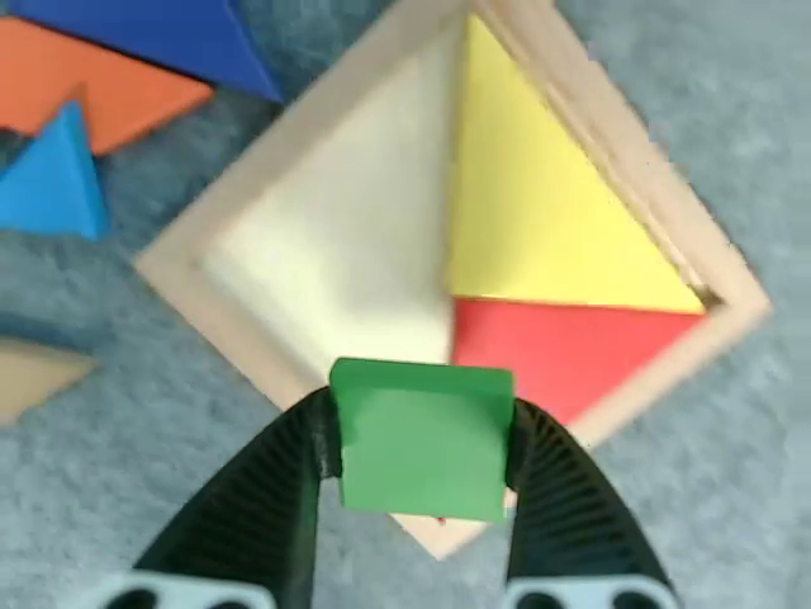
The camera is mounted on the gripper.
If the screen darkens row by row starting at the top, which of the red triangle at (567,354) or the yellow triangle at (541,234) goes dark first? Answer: The yellow triangle
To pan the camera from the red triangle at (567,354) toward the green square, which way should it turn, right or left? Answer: Left
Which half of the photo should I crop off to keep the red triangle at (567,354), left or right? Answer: Left
